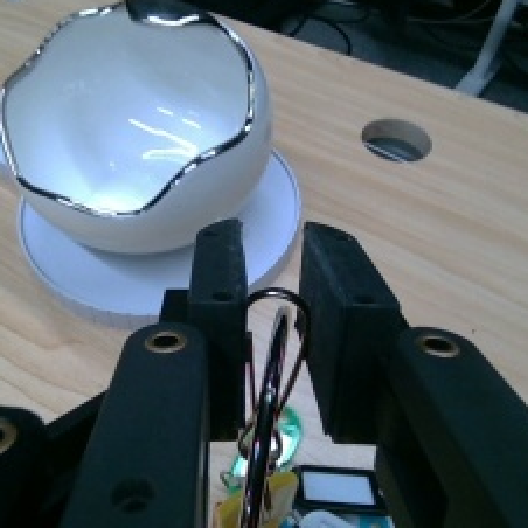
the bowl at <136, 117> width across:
13.7 cm.
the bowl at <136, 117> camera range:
29.7 cm.
